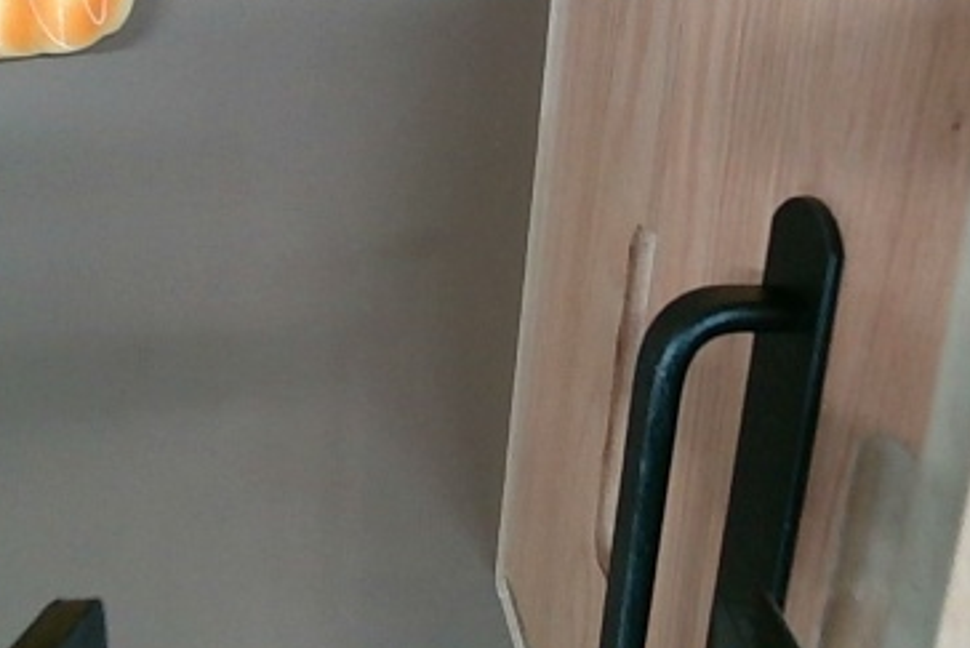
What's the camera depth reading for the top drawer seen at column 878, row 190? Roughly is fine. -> 20 cm
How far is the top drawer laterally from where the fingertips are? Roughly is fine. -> 9 cm to the right
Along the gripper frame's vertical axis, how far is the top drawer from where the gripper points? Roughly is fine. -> 5 cm up
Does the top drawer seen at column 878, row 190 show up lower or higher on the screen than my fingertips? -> higher
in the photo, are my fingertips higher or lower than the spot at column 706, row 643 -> higher
